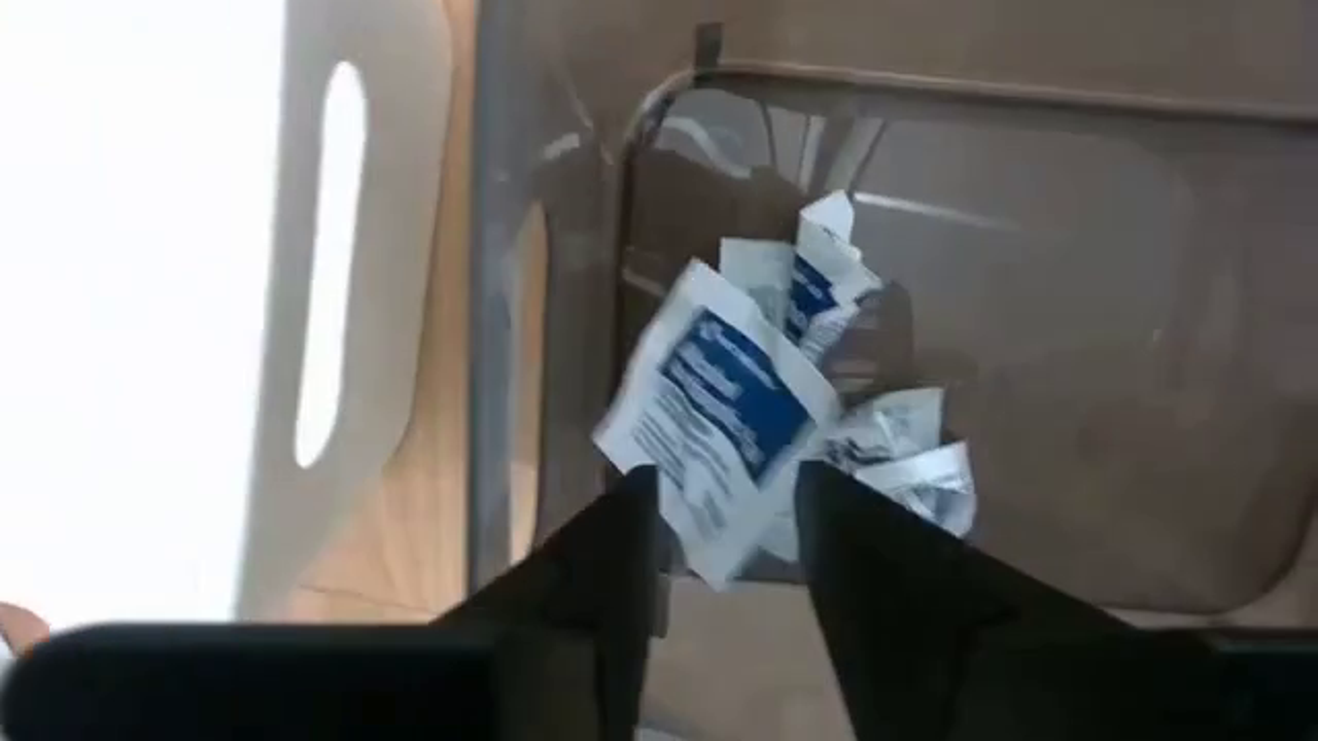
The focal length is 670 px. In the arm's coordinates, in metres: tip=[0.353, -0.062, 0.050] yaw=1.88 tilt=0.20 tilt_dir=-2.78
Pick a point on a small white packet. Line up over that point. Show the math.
Small white packet: at (721, 414)
Spot straight below the gripper: (714, 448)
Error right in the picture ≈ 0.002 m
Error up in the picture ≈ 0.006 m
Picture right, in the arm's axes = (cos(yaw), sin(yaw)) = (cos(1.88), sin(1.88)) = (-0.304, 0.953)
Picture up, in the arm's axes = (-sin(yaw), cos(yaw)) = (-0.953, -0.304)
Move = error right · picture right + error up · picture up = 0.002 · (-0.304, 0.953) + 0.006 · (-0.953, -0.304) = (-0.006, 0.000) m
New position = tip + move = (0.353, -0.062) + (-0.006, 0.000) = (0.347, -0.062) m
Length of the move = √((-0.006)² + 0.000²) = 0.006 m
Already lined up (within 0.02 m)? 0.006 < 0.02, so yes
